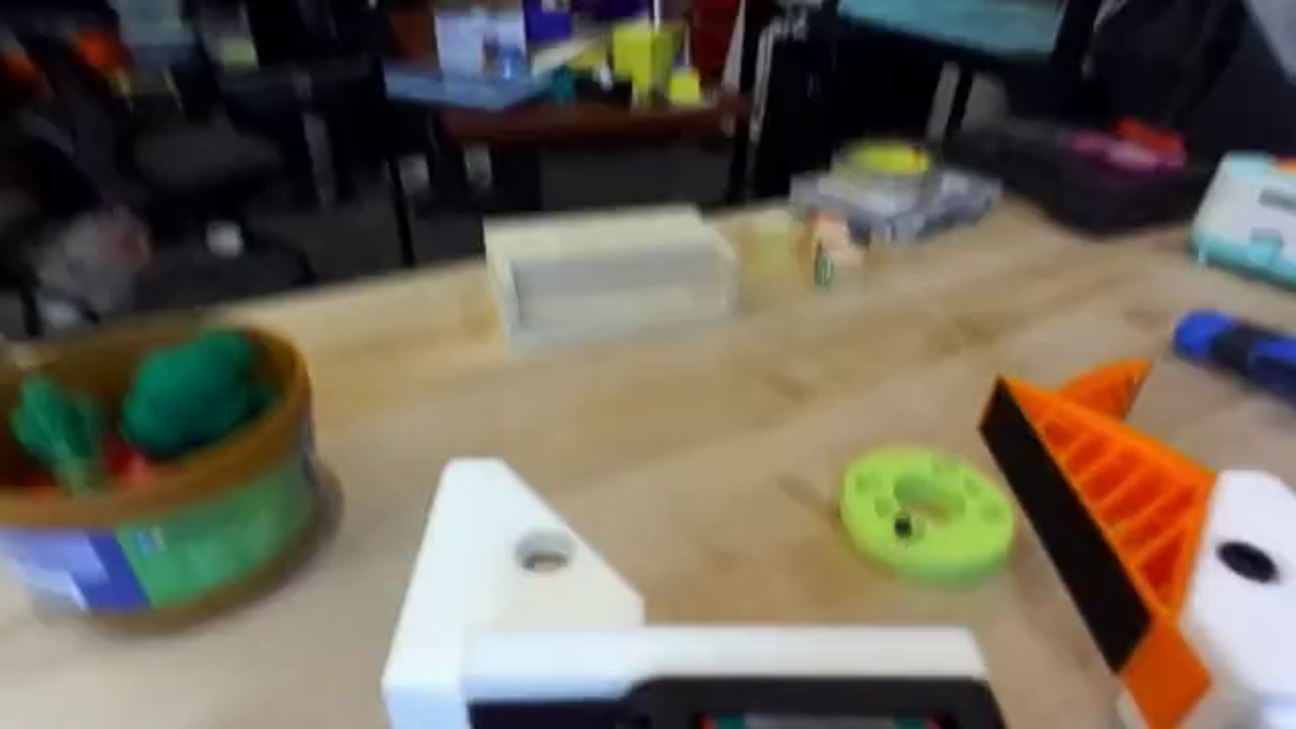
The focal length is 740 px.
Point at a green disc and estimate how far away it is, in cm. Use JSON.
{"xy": [930, 513], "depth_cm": 40.9}
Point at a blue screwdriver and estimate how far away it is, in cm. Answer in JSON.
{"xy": [1236, 349], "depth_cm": 52.7}
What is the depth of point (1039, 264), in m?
0.698
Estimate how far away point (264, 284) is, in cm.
243.3
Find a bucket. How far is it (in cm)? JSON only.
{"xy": [165, 476], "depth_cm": 28.0}
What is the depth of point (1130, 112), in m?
1.408
